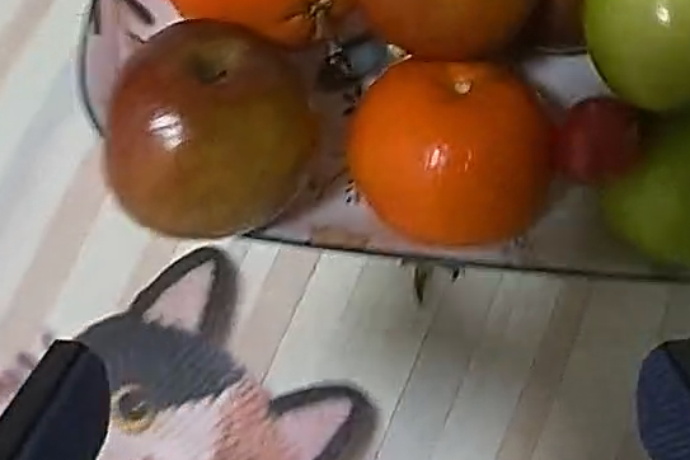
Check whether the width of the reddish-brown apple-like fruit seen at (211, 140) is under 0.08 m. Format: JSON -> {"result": true}
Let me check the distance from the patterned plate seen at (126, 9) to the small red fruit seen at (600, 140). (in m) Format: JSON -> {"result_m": 0.174}
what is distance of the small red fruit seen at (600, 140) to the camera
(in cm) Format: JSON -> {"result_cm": 21.7}
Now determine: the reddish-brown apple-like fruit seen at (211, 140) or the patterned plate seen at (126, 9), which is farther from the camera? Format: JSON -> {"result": "patterned plate"}
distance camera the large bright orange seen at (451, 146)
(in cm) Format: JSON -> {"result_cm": 21.9}
